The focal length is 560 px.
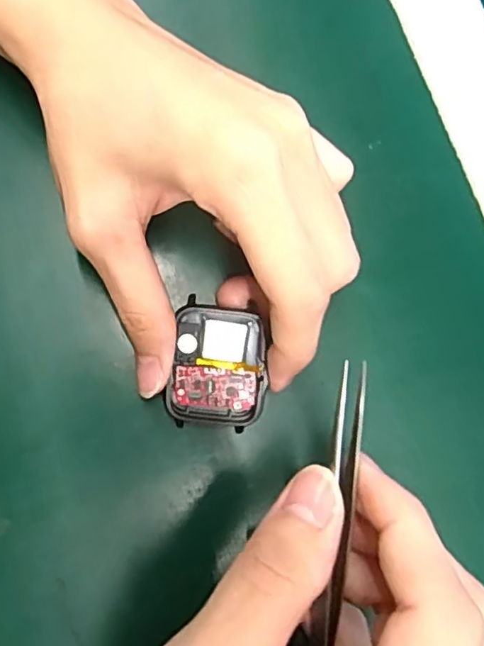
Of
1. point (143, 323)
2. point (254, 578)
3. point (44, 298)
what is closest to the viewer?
point (254, 578)

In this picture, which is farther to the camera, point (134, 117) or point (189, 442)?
point (189, 442)

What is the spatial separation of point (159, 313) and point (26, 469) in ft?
0.253

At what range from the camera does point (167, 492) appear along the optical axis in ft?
0.719

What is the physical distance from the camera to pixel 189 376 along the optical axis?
0.218 m

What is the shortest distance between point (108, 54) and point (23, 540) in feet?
0.578

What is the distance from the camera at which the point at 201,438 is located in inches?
8.83

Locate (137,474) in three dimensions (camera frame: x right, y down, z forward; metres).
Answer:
(-0.041, 0.055, 0.219)

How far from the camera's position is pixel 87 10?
179 mm

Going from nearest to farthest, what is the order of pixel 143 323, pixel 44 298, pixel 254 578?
pixel 254 578, pixel 143 323, pixel 44 298

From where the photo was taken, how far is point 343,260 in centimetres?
19.9

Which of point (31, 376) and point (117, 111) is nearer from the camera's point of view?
point (117, 111)

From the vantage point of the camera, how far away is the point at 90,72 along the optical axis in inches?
7.03

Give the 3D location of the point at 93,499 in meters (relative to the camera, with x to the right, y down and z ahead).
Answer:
(-0.056, 0.063, 0.215)

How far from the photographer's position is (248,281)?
0.221 metres

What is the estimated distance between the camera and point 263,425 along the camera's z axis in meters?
0.230

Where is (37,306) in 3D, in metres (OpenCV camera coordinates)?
(-0.083, -0.007, 0.221)

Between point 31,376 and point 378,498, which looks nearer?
point 378,498

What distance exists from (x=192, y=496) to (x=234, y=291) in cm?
7.7

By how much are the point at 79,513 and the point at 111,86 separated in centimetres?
15.4

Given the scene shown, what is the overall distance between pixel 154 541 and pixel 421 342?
0.127 metres

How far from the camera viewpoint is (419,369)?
237 millimetres
